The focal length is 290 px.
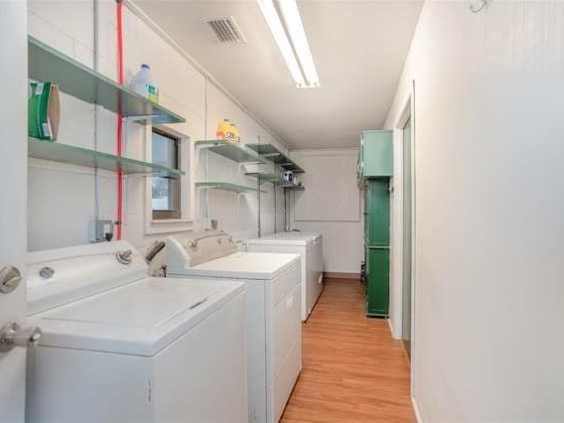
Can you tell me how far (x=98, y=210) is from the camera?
1553 mm

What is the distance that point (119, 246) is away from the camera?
1.48 metres

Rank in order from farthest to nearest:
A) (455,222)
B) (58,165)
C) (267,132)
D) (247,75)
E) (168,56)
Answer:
(267,132)
(247,75)
(168,56)
(58,165)
(455,222)

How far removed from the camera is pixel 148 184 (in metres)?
1.93

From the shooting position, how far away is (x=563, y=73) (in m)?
0.55

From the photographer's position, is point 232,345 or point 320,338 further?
point 320,338

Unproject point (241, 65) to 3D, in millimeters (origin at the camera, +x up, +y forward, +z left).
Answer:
(1200, 2419, 324)

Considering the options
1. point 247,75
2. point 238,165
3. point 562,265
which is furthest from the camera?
point 238,165

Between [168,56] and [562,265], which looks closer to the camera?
[562,265]

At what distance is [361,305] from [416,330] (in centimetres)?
211

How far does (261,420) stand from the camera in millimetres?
1667

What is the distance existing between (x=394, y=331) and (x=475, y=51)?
2.67 m

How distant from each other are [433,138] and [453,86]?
0.34 metres

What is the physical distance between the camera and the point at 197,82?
2.46m

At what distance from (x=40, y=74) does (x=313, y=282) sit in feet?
10.9

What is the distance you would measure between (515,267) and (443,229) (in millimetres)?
620

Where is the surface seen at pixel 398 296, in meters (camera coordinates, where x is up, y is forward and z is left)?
(-0.82, 2.77, -1.13)

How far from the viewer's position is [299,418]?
1.84 m

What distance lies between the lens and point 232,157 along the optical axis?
3038 millimetres

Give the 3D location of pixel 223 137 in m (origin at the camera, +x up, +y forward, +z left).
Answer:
(0.66, 2.64, 0.51)

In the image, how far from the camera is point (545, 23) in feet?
1.94

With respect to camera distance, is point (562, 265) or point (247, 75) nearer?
point (562, 265)

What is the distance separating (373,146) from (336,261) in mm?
3008
